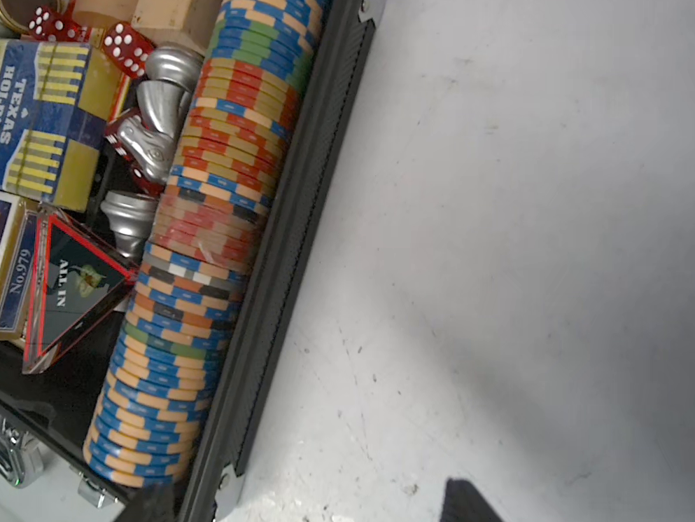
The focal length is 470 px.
- Compute the distance along the gripper's forward axis from the finger tips to the case near <302, 202>. Answer in m. Reply in plain English.
- About 0.094 m.
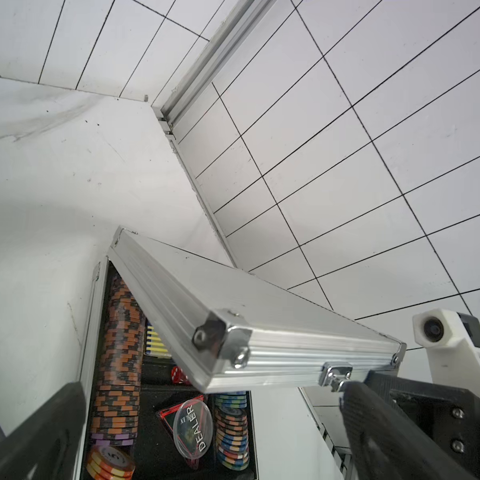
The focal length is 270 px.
- Compute the distance along the gripper's forward axis from the finger tips to the chips near <117, 353>. Answer in m. Reply in plain English.
- About 0.103 m.
